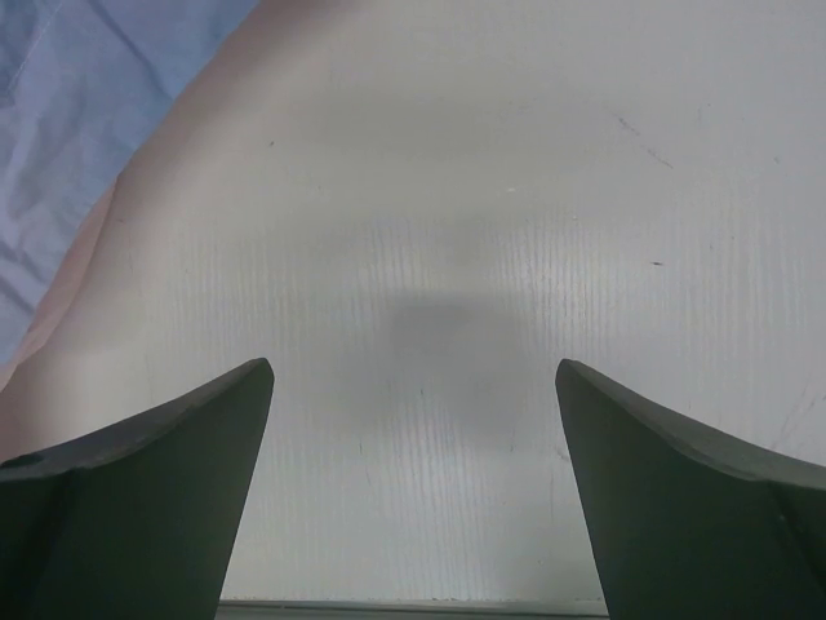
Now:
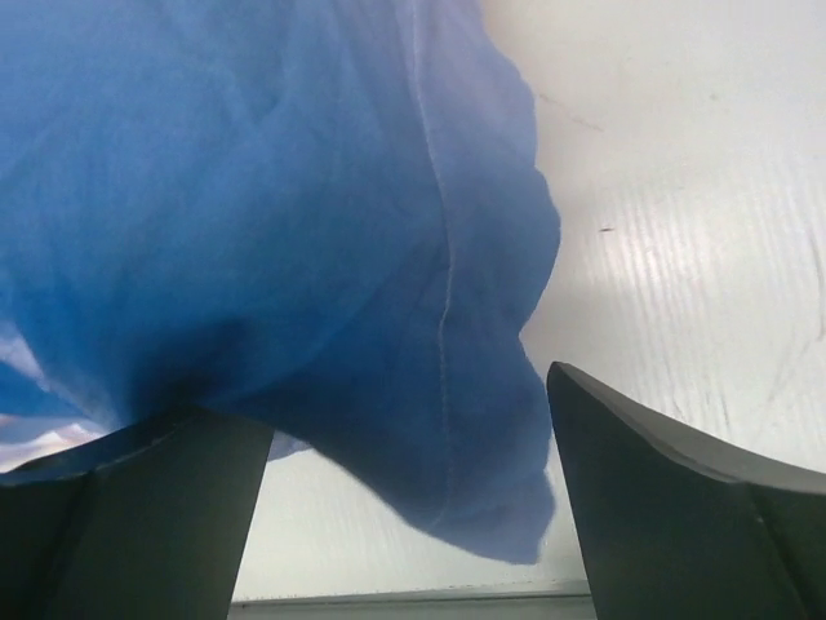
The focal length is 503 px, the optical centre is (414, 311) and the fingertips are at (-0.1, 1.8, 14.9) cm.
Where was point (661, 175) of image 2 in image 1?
[716, 222]
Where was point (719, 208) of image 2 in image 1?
[761, 262]
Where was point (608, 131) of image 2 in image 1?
[676, 169]
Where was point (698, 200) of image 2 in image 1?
[745, 251]
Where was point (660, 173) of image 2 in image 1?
[715, 220]
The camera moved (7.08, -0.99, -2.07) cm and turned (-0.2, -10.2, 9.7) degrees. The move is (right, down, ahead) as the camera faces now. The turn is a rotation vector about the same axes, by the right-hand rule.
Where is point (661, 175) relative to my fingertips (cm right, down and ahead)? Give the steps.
Match in image 1: (716, 222)
Lens distortion: small
With the camera's turn undone = (716, 222) rotated by (0.2, 10.2, -9.7) degrees = (830, 143)
Shift in x = 830 - 661 = 169 px
Pixels from centre = 830 - 414 = 416 px
Depth = (focal length * move right - pixels from centre * move ahead) / shift = (503 * 7.08 - 416 * (-2.07)) / 169 = (3561.24 - (-861.12)) / 169 = 4422.36 / 169 = 26.2 cm
Right of the camera = (x - centre x) * depth / focal length = (661 - 414) * 26.2 / 503 = 12.9 cm
Down from the camera = (y - centre y) * depth / focal length = (175 - 311) * 26.2 / 503 = -7.1 cm
From the fingertips = (right, down, depth) - fingertips = (12.9, -7.1, 26.2) - (-0.1, 1.8, 14.9) = (13.0, -8.9, 11.3) cm
If I closed now, would that point be between the fingertips? no
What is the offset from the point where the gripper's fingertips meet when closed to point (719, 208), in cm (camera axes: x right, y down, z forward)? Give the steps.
Match in image 1: (761, 262)
Lens distortion: small
With the camera's turn undone = (761, 262) rotated by (0.2, 10.2, -9.7) degrees = (897, 177)
Shift in x = 897 - 719 = 178 px
Pixels from centre = 897 - 414 = 483 px
Depth = (focal length * move right - pixels from centre * move ahead) / shift = (503 * 7.08 - 483 * (-2.07)) / 178 = (3561.24 - (-999.81)) / 178 = 4561.05 / 178 = 25.6 cm
Right of the camera ~ 15.7 cm
Down from the camera ~ -5.2 cm
From the fingertips = (right, down, depth) - fingertips = (15.7, -5.2, 25.6) - (-0.1, 1.8, 14.9) = (15.8, -7.0, 10.7) cm
If I closed now, would that point be between the fingertips? no
